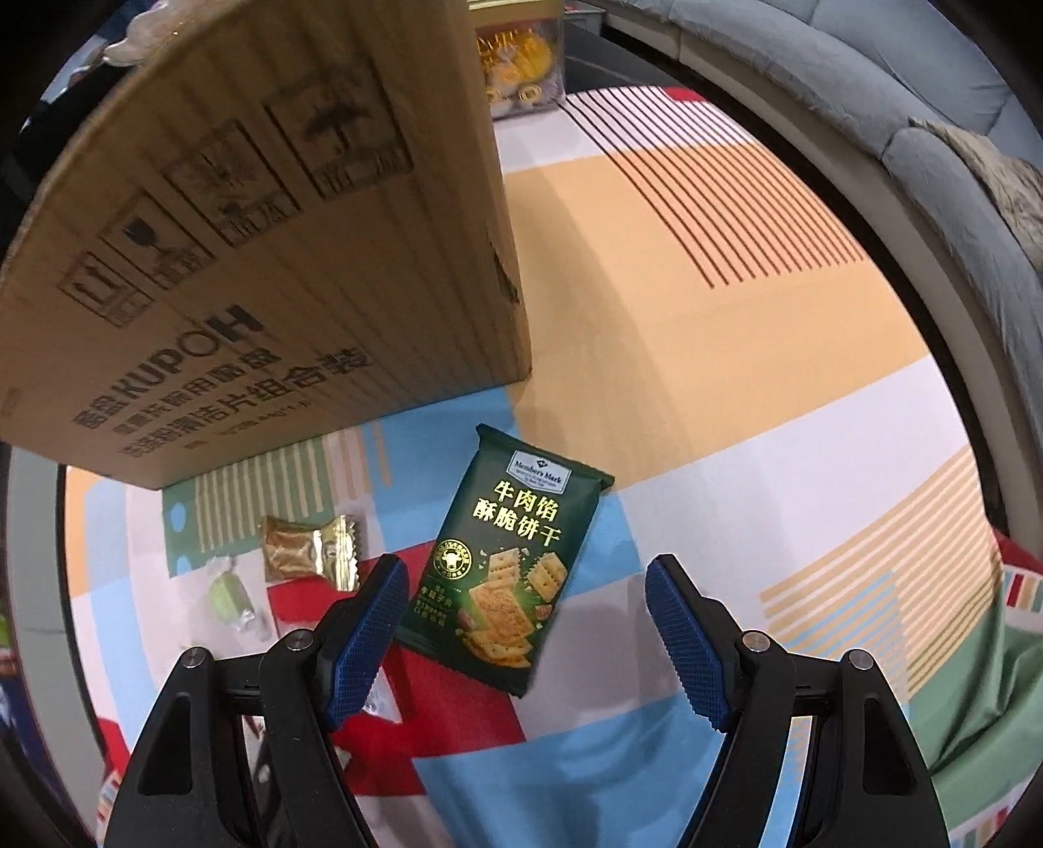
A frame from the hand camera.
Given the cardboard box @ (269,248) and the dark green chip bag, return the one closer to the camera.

Of the cardboard box @ (269,248) and the dark green chip bag, the one in front from the camera's view is the cardboard box.

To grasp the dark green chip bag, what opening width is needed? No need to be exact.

The true width of the dark green chip bag is 2 inches.

